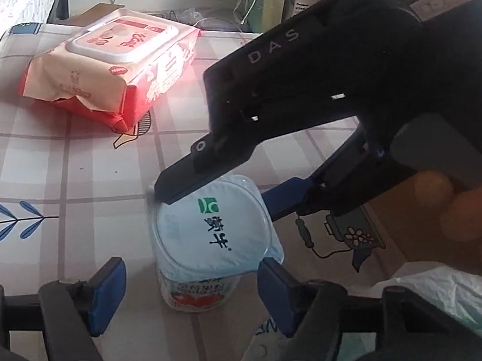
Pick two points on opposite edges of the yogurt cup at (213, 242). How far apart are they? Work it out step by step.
Physical size: about 6.0 cm
Edge pixels: (154, 253), (274, 231)
Size in pixels = sqrt((274 - 154)^2 + (253 - 231)^2) = 122 px
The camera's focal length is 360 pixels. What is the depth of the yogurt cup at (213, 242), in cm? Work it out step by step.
Depth = focal length * physical size / size in pixels = 360 * 6.0 / 122 = 17.7 cm
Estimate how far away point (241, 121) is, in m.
0.141
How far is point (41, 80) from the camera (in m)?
0.303
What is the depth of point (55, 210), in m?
0.248
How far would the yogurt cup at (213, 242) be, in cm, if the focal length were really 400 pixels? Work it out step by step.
Depth = focal length * physical size / size in pixels = 400 * 6.0 / 122 = 19.7 cm
